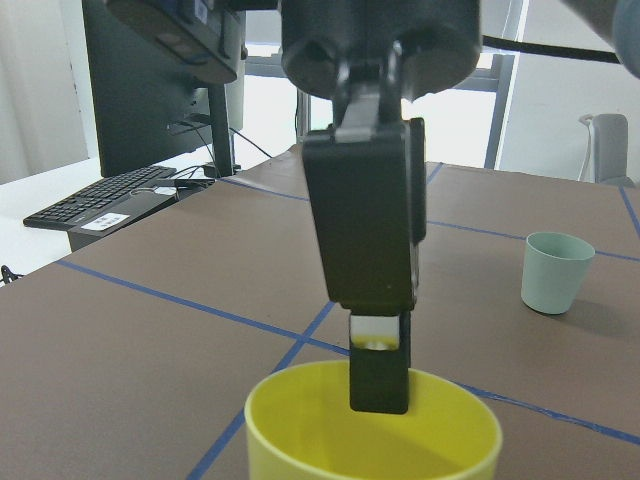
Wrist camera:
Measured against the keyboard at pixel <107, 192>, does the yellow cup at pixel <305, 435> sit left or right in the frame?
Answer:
right
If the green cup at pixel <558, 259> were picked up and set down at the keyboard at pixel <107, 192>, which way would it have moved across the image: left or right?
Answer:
left
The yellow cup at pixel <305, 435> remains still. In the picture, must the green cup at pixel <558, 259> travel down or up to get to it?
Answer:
down
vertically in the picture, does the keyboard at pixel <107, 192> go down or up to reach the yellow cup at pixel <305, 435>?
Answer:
down
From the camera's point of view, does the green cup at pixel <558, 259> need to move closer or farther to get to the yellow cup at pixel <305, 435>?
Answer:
closer
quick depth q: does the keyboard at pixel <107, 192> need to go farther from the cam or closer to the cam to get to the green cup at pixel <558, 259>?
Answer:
closer
